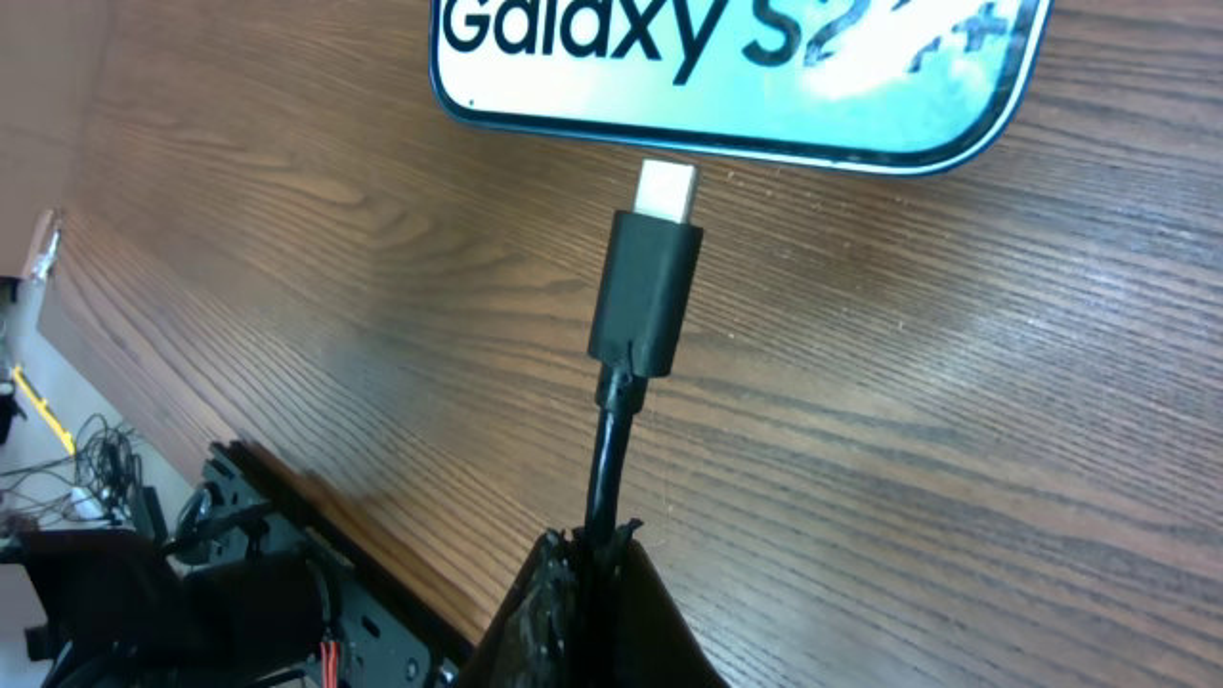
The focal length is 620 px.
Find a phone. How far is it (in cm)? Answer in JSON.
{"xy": [847, 85], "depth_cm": 6.5}
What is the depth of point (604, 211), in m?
0.313
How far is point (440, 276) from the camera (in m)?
0.366
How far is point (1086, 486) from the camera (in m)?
0.209
